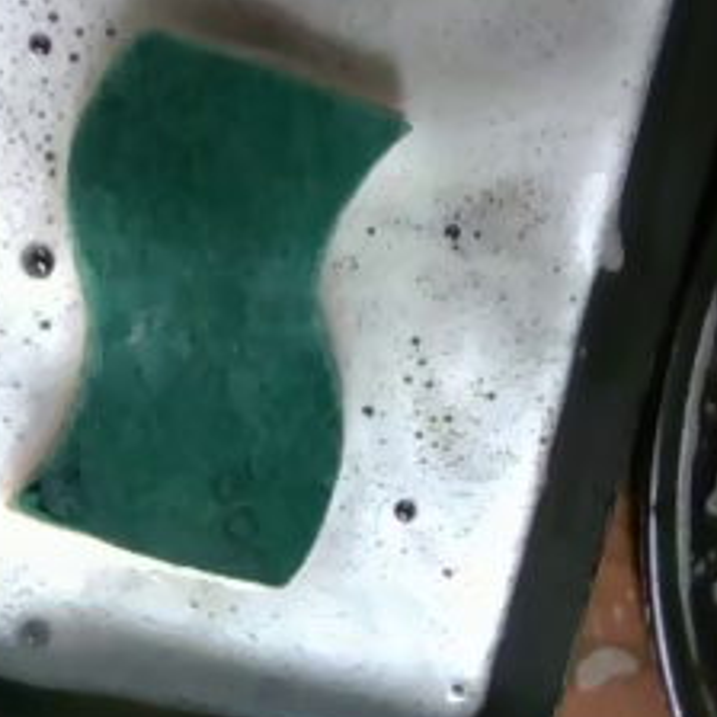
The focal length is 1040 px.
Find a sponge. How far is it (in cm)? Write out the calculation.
Pixel: (219, 305)
Opposite edges: (156, 556), (253, 63)
Size in pixels = sqrt((253 - 156)^2 + (556 - 63)^2) = 502 px
Physical size ≈ 11.3 cm
Depth = focal length * physical size / size in pixels = 1040 * 11.3 / 502 = 23.4 cm
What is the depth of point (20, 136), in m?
0.243
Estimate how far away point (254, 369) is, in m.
0.237
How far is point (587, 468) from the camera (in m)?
0.263
